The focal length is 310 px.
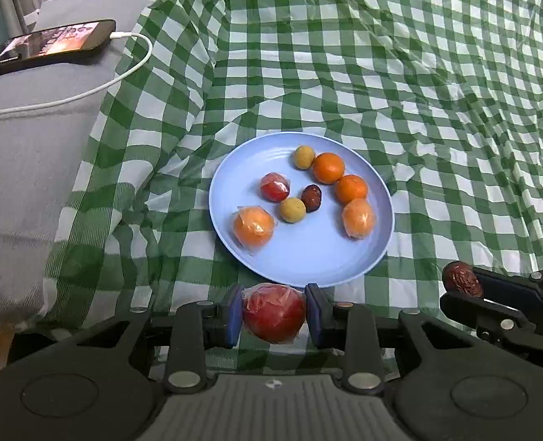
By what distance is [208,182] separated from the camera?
0.34 m

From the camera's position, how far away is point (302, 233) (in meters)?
0.32

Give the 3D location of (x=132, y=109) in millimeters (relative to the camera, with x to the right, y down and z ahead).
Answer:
(-144, -113, 277)

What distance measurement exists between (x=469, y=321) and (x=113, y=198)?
23.6 centimetres

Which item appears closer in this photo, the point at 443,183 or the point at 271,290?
the point at 271,290

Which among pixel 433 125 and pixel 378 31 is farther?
pixel 378 31

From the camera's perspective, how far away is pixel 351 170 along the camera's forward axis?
358mm

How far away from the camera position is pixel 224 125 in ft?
1.29

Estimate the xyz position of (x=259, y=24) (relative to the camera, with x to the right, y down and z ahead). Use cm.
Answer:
(-2.6, -39.1, 52.3)

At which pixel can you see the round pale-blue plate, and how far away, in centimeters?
(306,254), 30.6 centimeters

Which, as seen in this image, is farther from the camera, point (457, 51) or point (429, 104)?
point (457, 51)

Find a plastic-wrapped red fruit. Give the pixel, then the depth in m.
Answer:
(273,311), 0.125 m

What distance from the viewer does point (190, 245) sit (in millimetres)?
297

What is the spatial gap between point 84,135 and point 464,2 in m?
0.81

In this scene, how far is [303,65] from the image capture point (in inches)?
19.48

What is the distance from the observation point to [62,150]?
0.636ft

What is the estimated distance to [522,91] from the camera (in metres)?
0.51

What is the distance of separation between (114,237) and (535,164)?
26.91 inches

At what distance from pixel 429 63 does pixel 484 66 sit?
17.4 centimetres
